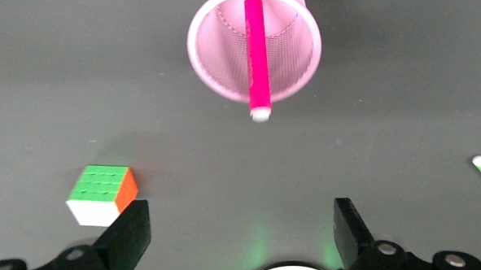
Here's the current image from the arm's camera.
need to line up on the pink marker, how much each way
Report lengths in cm.
0.5 centimetres right, 10.4 centimetres up
How far in front of the end effector tip, along its axis, is the pink marker? Report lengths in cm.
7.8 centimetres
